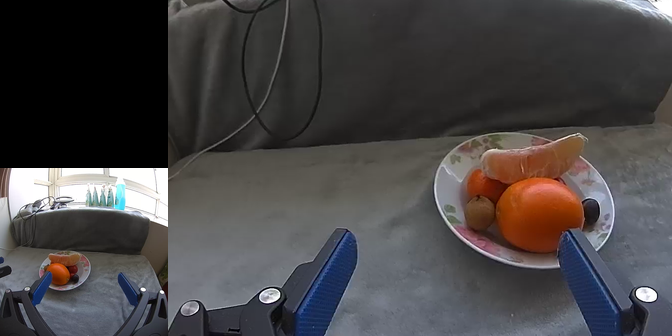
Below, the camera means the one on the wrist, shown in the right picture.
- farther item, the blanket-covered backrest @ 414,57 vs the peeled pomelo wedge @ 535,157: The blanket-covered backrest
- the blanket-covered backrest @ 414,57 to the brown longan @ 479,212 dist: 19.7 centimetres
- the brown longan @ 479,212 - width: 2.6 centimetres
